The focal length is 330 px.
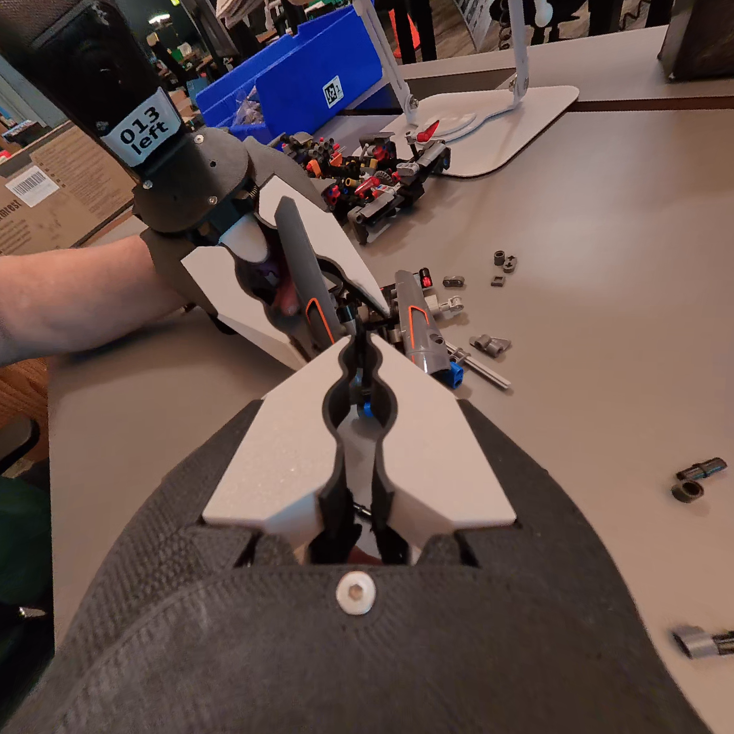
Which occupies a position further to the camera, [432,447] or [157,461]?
[157,461]

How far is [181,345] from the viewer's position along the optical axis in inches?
12.60

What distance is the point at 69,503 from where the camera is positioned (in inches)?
9.61

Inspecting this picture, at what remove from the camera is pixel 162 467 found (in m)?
0.236

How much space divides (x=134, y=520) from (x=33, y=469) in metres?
0.478

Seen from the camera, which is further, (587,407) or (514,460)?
(587,407)

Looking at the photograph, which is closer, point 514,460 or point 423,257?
point 514,460

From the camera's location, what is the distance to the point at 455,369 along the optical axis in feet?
0.601

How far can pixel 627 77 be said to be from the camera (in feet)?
1.082

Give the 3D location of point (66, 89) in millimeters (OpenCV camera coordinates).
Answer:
(-121, -111, 128)

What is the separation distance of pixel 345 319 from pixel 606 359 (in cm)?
14.0

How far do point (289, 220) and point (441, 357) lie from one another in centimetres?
10.4

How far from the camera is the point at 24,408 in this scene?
613 millimetres

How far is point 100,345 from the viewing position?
0.376 metres

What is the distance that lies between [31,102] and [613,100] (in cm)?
737.5

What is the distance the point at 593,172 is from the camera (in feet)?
0.875

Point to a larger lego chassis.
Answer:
(375, 177)

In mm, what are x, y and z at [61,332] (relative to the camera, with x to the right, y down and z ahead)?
(-306, -34, 319)
